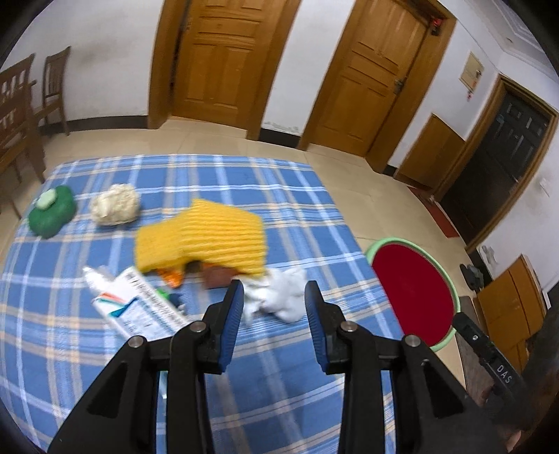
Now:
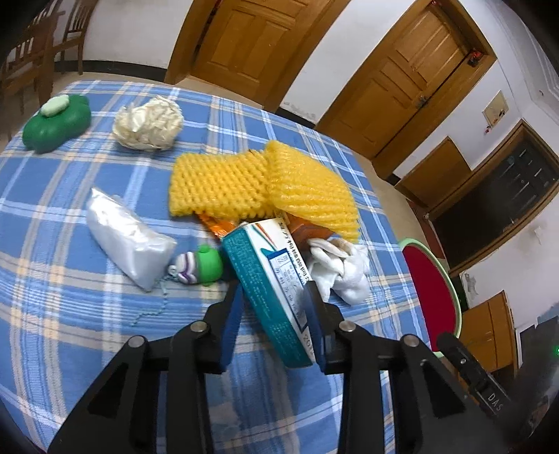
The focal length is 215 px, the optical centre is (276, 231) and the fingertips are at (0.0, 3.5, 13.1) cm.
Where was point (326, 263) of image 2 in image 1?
[248, 293]
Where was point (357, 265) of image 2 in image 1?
[278, 290]
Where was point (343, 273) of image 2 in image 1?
[267, 300]
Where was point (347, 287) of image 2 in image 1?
[276, 309]
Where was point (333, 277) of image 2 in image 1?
[257, 304]
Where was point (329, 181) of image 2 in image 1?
[233, 225]
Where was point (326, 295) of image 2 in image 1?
[250, 318]
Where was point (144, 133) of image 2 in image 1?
[112, 215]
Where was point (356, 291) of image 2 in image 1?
[287, 311]
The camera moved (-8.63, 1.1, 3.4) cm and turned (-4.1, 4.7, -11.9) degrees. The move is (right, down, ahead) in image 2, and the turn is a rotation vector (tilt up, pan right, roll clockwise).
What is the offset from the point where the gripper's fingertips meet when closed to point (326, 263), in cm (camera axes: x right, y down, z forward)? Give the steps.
Same point in image 1: (248, 293)
Lens distortion: small
Corrected for the turn = (248, 293) rotated by (4.1, -4.7, 11.9) degrees = (220, 269)
Disparity in x = 220 − 326 = -106 px
Pixels from centre = 220 − 276 = -56 px
Depth = (focal length × move right − pixels from centre × move ahead) ÷ disparity = (215 × (-8.63) − (-56) × 3.4) ÷ (-106) = (-1855.45 − (-190.4)) ÷ (-106) = -1665.05 ÷ (-106) = 15.7 cm
Right of the camera = (x − centre x) × depth ÷ focal length = (326 − 276) × 15.7 ÷ 215 = 3.7 cm
Down from the camera = (y − centre y) × depth ÷ focal length = (263 − 231) × 15.7 ÷ 215 = 2.3 cm
Offset = (right, down, depth) − fingertips = (3.7, 2.3, 15.7) − (0.0, 3.5, 13.1) = (3.7, -1.2, 2.6) cm
Would the fingertips close on that exact spot? no
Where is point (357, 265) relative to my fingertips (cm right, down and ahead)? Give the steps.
Same point in image 1: (278, 290)
Lens distortion: small
Corrected for the turn = (278, 290) rotated by (4.1, -4.7, 11.9) degrees = (250, 271)
Disparity in x = 250 − 357 = -107 px
Pixels from centre = 250 − 276 = -26 px
Depth = (focal length × move right − pixels from centre × move ahead) ÷ disparity = (215 × (-8.63) − (-26) × 3.4) ÷ (-107) = (-1855.45 − (-88.4)) ÷ (-107) = -1767.05 ÷ (-107) = 16.5 cm
Right of the camera ≈ 6.5 cm
Down from the camera ≈ 2.8 cm
Offset = (right, down, depth) − fingertips = (6.5, 2.8, 16.5) − (0.0, 3.5, 13.1) = (6.5, -0.7, 3.4) cm
Would the fingertips close on that exact spot? no
